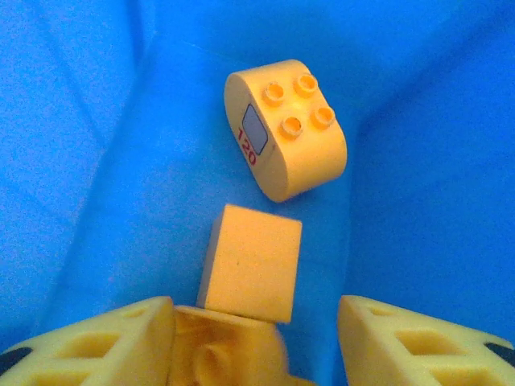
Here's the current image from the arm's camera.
1. Looking at this image, if the gripper moves 0.03 metres forward, will the fingertips stop short of the rounded yellow brick located at (286, 129)? Answer yes or no.
Yes
2. In the displayed image, does the smooth-faced yellow brick located at (249, 260) lie down or up relative to the rounded yellow brick located at (286, 129)?
down
3. Would the fingertips stop short of the smooth-faced yellow brick located at (249, 260) with the gripper advancing 0.04 metres? Answer yes or no.
No
4. In the picture, does the rounded yellow brick located at (286, 129) sit to the left or to the right of the jaws of the gripper?
right
